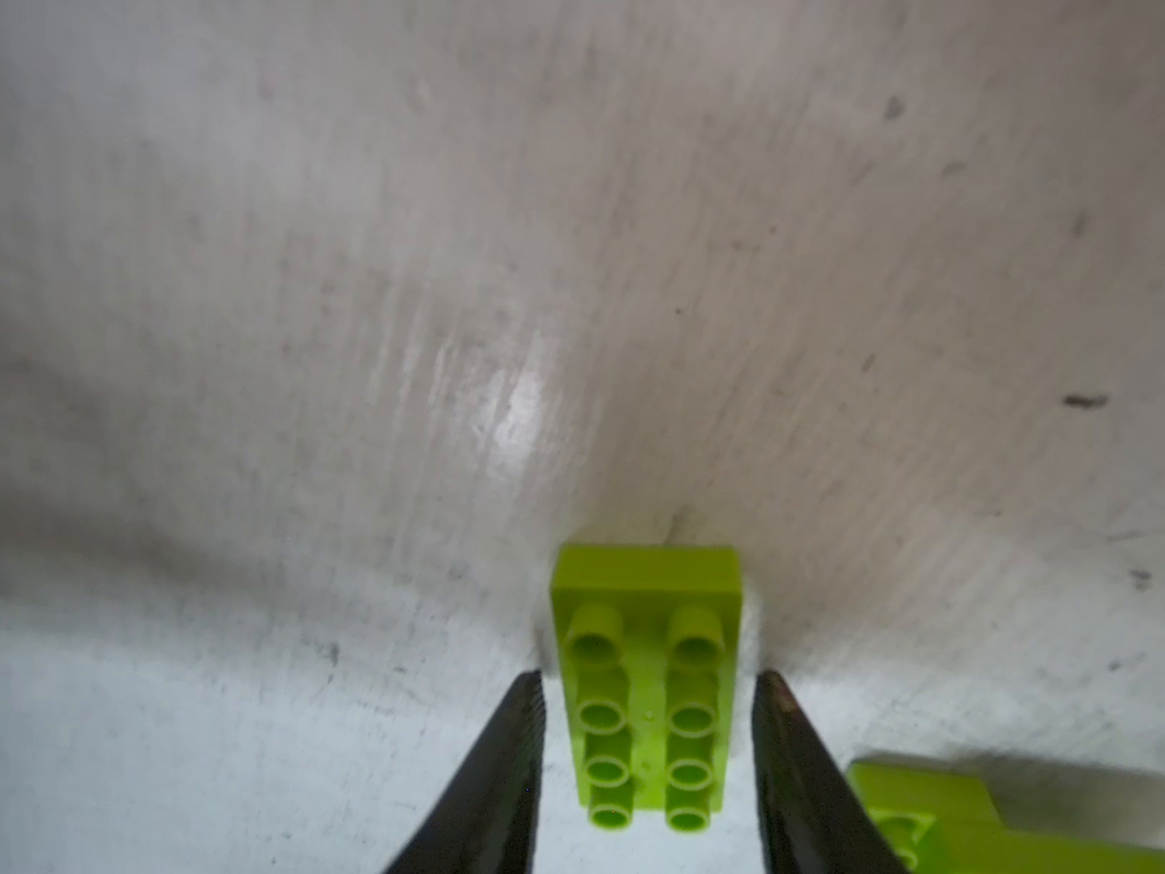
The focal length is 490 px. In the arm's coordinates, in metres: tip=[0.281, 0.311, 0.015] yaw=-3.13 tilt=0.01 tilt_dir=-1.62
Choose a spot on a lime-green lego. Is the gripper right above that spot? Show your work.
Lime-green lego: at (646, 605)
Going straight down, the gripper lands at: (654, 706)
Error right in the picture ≈ -0.002 m
Error up in the picture ≈ 0.027 m
Picture right, in the arm's axes = (cos(yaw), sin(yaw)) = (cos(-3.13), sin(-3.13)) = (-1.000, -0.012)
Picture up, in the arm's axes = (-sin(yaw), cos(yaw)) = (0.012, -1.000)
Move = error right * picture right + error up * picture up = -0.002 * (-1.000, -0.012) + 0.027 * (0.012, -1.000) = (0.002, -0.027) m
New position = tip + move = (0.281, 0.311) + (0.002, -0.027) = (0.283, 0.284) m
Distance to move = sqrt(0.002^2 + (-0.027)^2) = 0.027 m
Lined up (within 0.02 m)? 0.027 >= 0.02, so no
